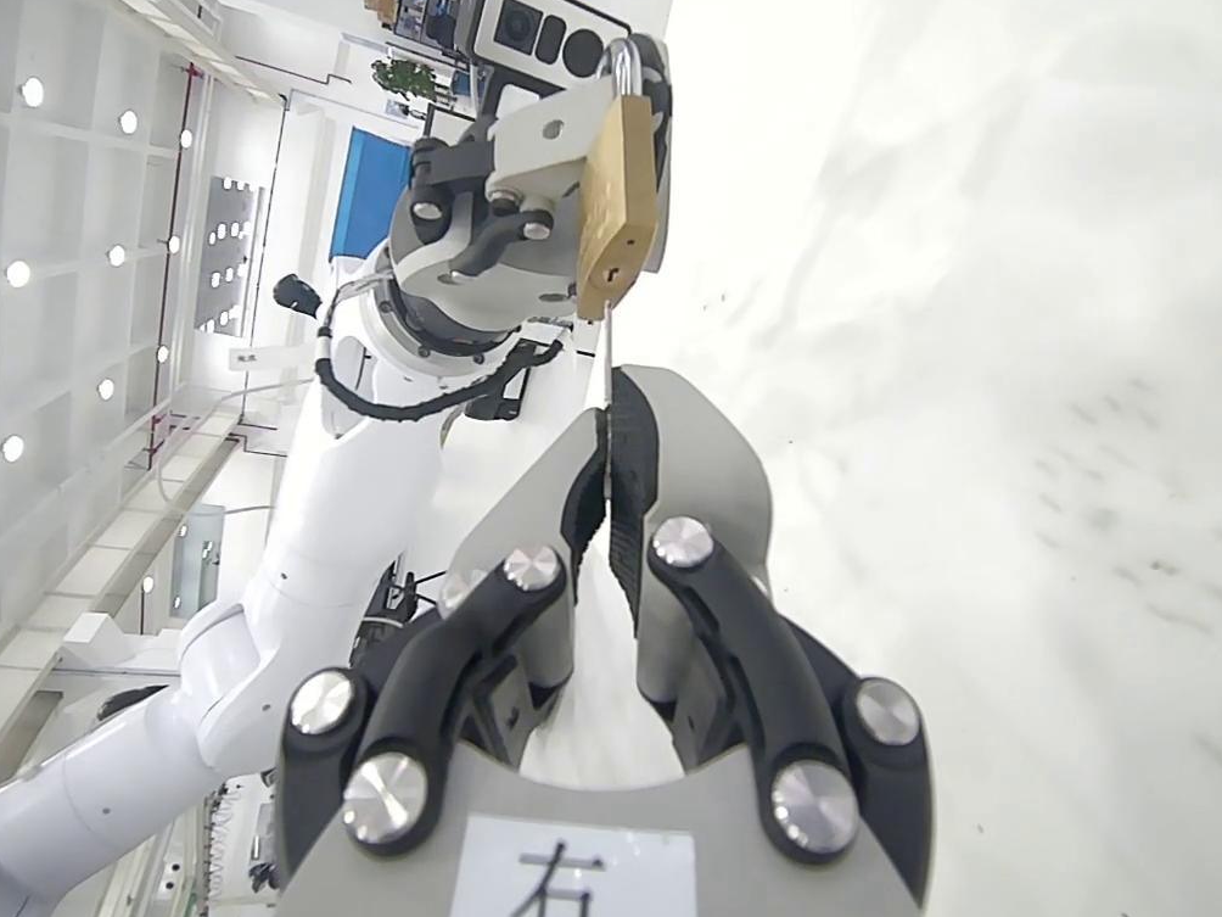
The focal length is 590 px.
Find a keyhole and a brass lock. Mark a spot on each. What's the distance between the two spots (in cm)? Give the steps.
Keyhole: pixel (620, 269), depth ~ 13.2 cm
Brass lock: pixel (620, 185), depth ~ 12.2 cm
Offset across the image ~ 1.5 cm
Depth offset = 13.2 - 12.2 = 1.0 cm
Distance = sqrt(offset across the image**2 + depth offset**2) = sqrt(1.5**2 + 1.0**2) = 1.8 cm
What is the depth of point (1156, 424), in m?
0.161
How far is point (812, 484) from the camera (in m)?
0.291
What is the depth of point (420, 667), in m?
0.072
